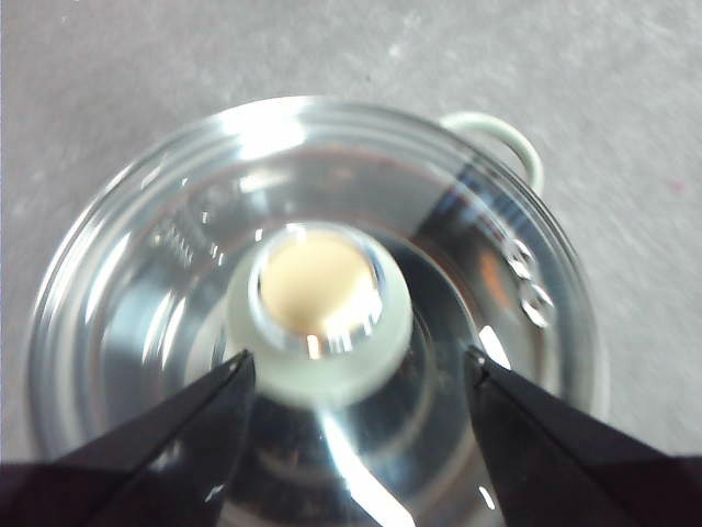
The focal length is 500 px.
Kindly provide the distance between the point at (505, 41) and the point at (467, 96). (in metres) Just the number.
0.074
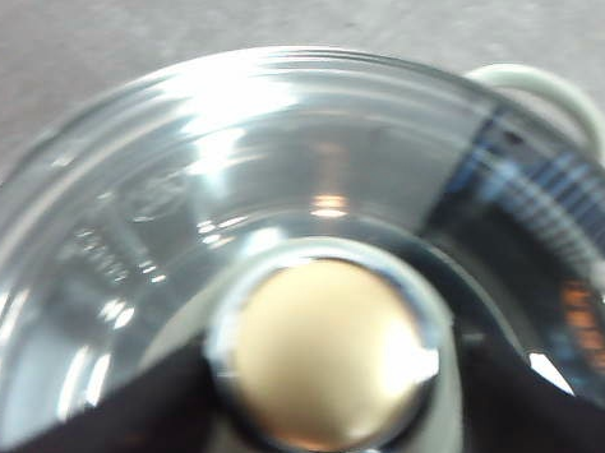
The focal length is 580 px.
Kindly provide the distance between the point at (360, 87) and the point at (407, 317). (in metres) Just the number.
0.134
